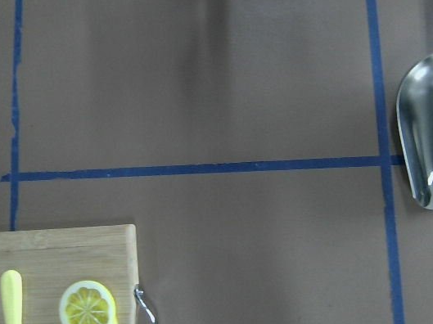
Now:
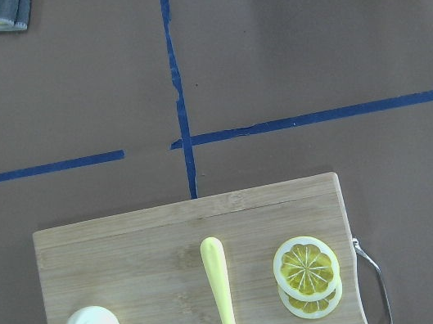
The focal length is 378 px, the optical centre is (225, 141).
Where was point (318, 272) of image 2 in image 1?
[96, 316]
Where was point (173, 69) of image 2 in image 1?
[14, 108]
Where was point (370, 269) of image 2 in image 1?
[146, 318]
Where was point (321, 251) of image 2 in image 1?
[101, 297]
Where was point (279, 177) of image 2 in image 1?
[88, 222]
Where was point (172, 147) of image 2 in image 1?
[1, 180]
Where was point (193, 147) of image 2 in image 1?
[19, 183]
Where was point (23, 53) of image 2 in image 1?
out of view
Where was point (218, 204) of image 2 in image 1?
[26, 240]
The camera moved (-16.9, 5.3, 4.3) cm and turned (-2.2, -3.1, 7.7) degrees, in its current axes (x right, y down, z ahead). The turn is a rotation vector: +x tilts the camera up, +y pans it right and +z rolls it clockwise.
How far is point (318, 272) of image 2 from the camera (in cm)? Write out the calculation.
Match in image 1: (96, 316)
Lens distortion: small
Corrected for the turn = (96, 316) rotated by (2.2, 3.1, -7.7) degrees = (143, 310)
Parallax in x = 143 - 318 = -175 px
Pixels from centre = 143 - 225 = -82 px
Depth = (focal length · move right - pixels from centre · move ahead) / parallax = (378 · (-16.9) - (-82) · 4.3) / (-175) = (-6388.2 - (-352.6)) / (-175) = -6035.6 / (-175) = 34.5 cm
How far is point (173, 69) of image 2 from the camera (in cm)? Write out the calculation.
Match in image 1: (14, 108)
Lens distortion: small
Corrected for the turn = (14, 108) rotated by (2.2, 3.1, -7.7) degrees = (36, 121)
Parallax in x = 36 - 173 = -137 px
Pixels from centre = 36 - 225 = -189 px
Depth = (focal length · move right - pixels from centre · move ahead) / parallax = (378 · (-16.9) - (-189) · 4.3) / (-137) = (-6388.2 - (-812.7)) / (-137) = -5575.5 / (-137) = 40.7 cm
